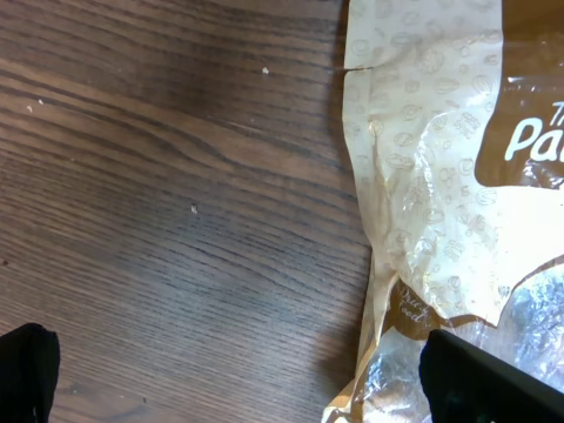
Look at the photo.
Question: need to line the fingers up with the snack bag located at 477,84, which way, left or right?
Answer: right

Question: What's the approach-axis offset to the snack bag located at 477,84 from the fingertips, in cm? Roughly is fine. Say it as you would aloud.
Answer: five centimetres

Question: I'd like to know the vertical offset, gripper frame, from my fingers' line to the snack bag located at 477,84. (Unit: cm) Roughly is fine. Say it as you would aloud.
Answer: six centimetres up

